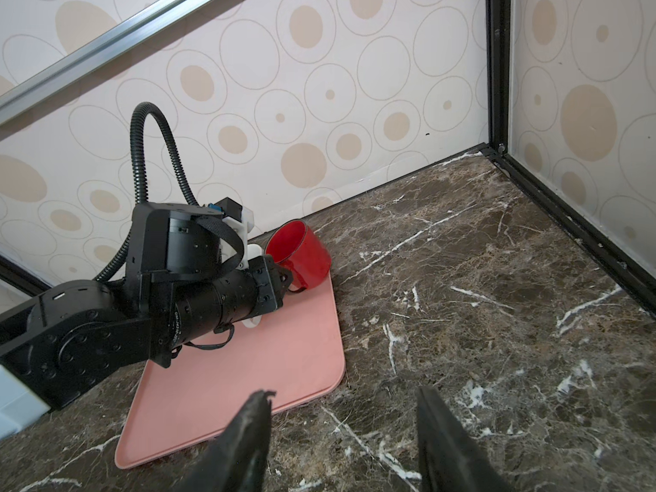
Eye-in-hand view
How much distance separates the camera from the point at <520, 16>? Roughly is fine.

Roughly 45 cm.

Check which of the point at <640, 59> and the point at <183, 2> is farther from the camera.

The point at <183, 2>.

What's the depth to the point at <287, 307>? Roughly is fine.

Roughly 52 cm.

I need to know which of the point at <484, 320> and the point at <292, 292> is farther from the camera.

The point at <292, 292>.

From the camera, how far is the point at <314, 289>? Roughly is fine.

Roughly 52 cm.

